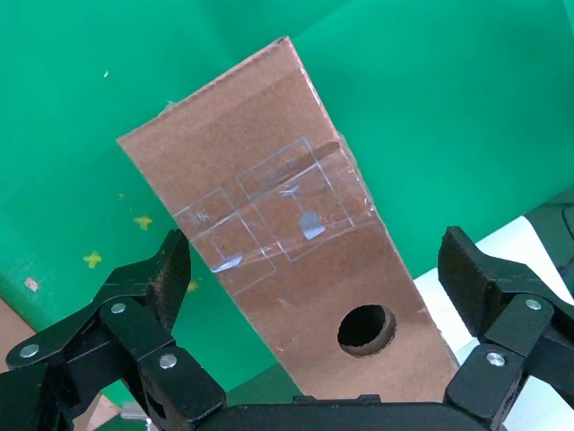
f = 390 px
<question>How far is the surface at (569, 198) from me, looking through this camera?
(A) 438 millimetres (B) 180 millimetres (C) 281 millimetres</question>
<answer>A</answer>
<question>Quick one: depth of the surface at (385, 119)?
(A) 358 millimetres (B) 691 millimetres</question>
<answer>A</answer>
<question>Judge whether the surface at (477, 130) lies more than 300 millimetres away from the camera.
(A) No (B) Yes</question>
<answer>B</answer>
